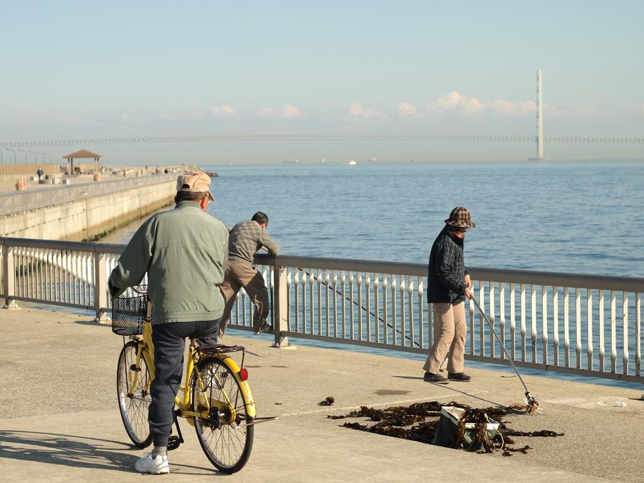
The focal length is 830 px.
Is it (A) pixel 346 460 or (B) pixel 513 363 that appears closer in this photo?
(A) pixel 346 460

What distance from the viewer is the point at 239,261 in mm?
9867

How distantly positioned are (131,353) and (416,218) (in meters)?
57.3

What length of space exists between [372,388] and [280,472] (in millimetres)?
2637

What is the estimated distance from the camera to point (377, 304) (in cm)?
902

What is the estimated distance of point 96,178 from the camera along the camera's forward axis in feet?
261

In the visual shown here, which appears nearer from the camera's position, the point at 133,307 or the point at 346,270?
the point at 133,307

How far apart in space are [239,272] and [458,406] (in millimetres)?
4519

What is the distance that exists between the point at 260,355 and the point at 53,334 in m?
2.84

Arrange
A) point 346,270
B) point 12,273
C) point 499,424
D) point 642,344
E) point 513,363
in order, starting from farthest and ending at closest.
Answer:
point 642,344, point 12,273, point 346,270, point 513,363, point 499,424

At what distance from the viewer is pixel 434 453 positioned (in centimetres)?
513

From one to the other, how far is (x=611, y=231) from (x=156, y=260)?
4803cm

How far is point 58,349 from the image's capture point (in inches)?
362

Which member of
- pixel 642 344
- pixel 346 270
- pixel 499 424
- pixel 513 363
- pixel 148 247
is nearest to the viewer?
pixel 148 247

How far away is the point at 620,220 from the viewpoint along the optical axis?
5722 cm

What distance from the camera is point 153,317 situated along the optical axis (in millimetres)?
4582

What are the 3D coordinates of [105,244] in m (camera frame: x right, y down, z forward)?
(-2.99, 0.05, 11.46)

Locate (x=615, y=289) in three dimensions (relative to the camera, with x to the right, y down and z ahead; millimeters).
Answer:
(2550, 418, 7219)

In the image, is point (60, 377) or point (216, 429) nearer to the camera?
point (216, 429)

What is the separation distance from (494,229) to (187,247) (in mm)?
49098

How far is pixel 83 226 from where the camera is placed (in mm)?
40781

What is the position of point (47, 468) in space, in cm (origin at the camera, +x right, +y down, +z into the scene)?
(-161, 133, 486)

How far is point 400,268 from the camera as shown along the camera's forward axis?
8695mm
